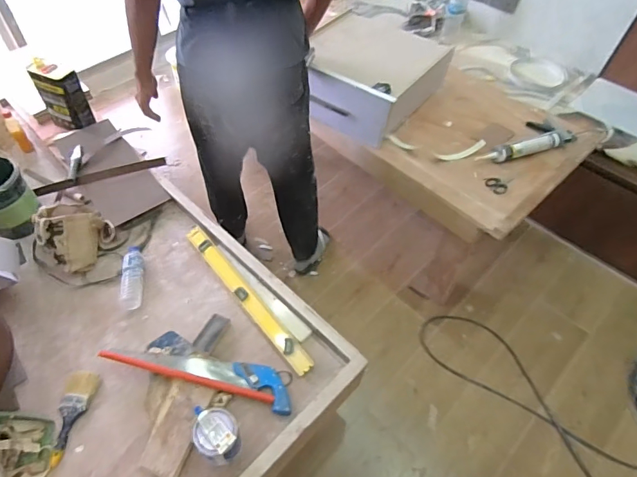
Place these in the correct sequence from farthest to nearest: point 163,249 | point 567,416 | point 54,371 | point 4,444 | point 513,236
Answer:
point 513,236, point 567,416, point 163,249, point 54,371, point 4,444

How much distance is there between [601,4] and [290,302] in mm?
1705

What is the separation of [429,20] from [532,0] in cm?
42.7

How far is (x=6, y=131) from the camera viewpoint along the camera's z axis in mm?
1622

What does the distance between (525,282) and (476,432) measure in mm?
667

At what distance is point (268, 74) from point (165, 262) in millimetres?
681

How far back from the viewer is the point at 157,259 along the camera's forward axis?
1370 mm

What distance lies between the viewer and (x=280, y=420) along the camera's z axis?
1.074m

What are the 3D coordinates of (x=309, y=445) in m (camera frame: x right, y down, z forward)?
(-0.034, 0.649, 1.353)

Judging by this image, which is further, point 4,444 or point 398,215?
point 398,215

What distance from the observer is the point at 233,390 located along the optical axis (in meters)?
1.094

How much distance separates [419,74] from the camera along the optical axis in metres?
1.435

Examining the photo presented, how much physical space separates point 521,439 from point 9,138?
219.4cm

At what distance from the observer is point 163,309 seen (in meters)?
1.258

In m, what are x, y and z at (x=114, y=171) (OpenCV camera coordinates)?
(-0.740, -0.243, 1.483)

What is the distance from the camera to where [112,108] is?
7.772ft

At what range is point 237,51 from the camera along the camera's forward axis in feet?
3.470

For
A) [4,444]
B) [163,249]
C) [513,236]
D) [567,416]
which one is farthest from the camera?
[513,236]

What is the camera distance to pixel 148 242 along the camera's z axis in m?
1.393

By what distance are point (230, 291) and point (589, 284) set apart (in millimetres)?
1480

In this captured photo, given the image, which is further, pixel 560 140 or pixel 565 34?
pixel 565 34

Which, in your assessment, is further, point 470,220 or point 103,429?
point 470,220

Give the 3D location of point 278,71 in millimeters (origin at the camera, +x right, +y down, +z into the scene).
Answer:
(-107, -441, 1110)
